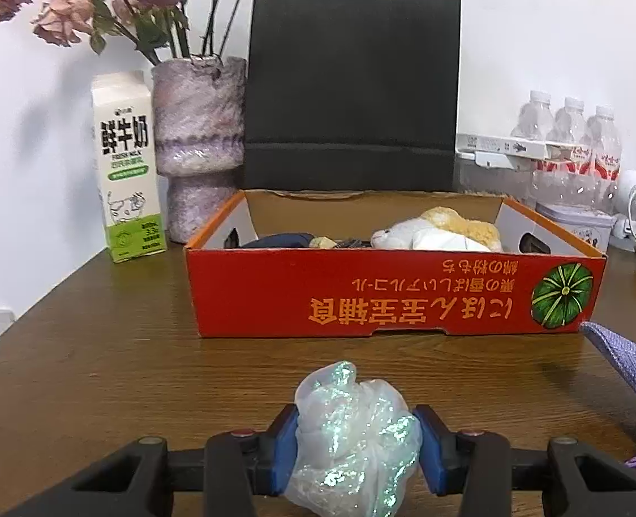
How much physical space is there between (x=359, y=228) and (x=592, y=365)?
1.025ft

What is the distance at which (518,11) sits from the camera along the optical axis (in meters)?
0.514

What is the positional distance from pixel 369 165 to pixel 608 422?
1.247ft

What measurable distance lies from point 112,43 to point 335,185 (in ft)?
1.440

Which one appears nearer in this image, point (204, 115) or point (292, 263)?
point (292, 263)

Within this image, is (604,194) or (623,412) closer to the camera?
(623,412)

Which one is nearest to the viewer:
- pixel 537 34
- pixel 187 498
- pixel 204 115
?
pixel 187 498

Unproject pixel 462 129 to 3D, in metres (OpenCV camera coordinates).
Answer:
(0.209, -0.198, 0.586)

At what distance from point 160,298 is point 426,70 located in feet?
1.254

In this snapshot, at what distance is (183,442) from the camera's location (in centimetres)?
20.7

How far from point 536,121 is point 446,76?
19.7cm

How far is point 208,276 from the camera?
0.951ft

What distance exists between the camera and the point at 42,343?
0.305m

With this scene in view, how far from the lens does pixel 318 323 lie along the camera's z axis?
0.997 ft

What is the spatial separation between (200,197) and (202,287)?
255 mm

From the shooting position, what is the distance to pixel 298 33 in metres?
0.454

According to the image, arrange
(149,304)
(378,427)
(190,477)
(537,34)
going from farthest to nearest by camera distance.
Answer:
1. (537,34)
2. (149,304)
3. (378,427)
4. (190,477)

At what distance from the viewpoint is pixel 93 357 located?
286 mm

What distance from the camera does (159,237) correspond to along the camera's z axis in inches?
20.01

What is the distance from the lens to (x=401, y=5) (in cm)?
43.2

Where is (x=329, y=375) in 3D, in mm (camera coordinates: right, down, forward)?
(4, 42, 146)

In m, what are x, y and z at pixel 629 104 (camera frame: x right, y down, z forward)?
(0.514, -0.284, 0.540)

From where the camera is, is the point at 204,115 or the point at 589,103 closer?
the point at 204,115
